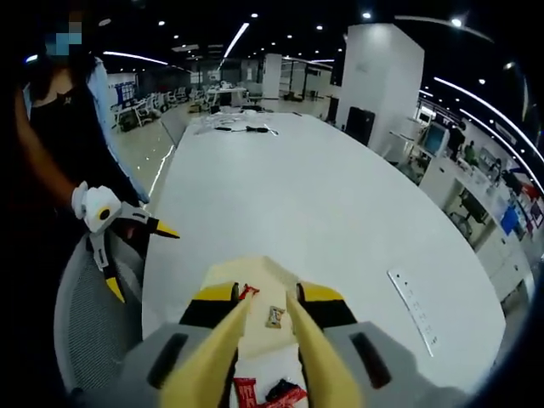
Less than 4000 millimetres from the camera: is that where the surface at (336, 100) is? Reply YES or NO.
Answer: YES
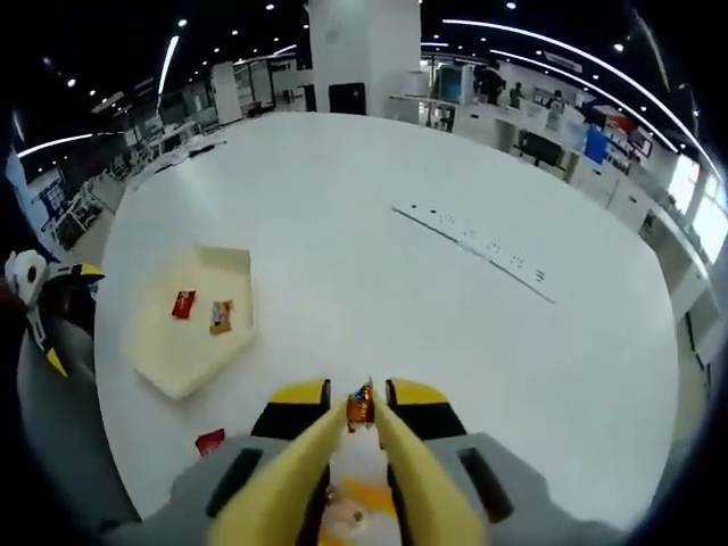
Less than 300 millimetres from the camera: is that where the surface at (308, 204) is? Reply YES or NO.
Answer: NO
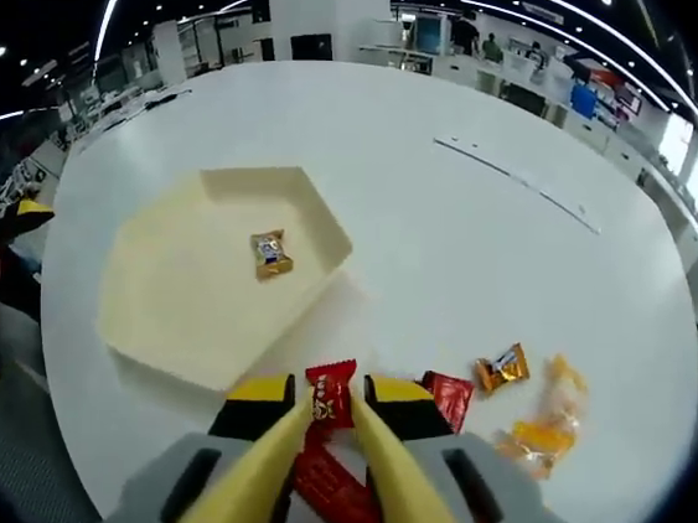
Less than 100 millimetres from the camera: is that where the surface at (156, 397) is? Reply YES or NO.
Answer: NO
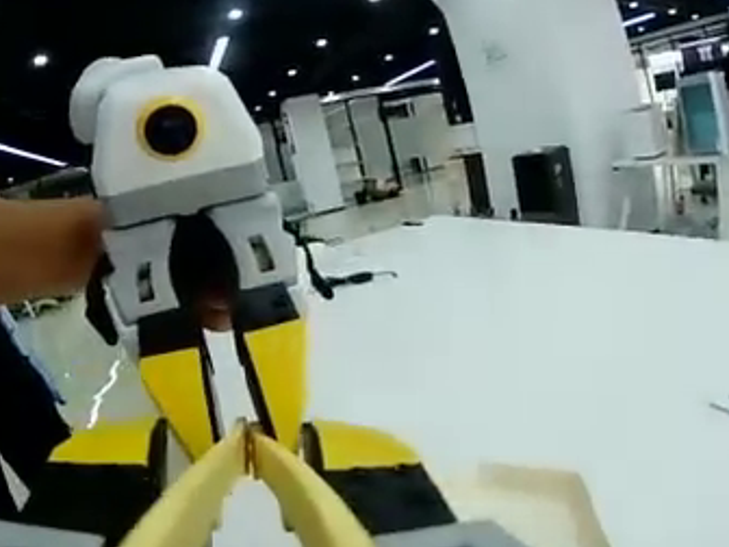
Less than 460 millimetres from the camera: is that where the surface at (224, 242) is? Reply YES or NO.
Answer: YES
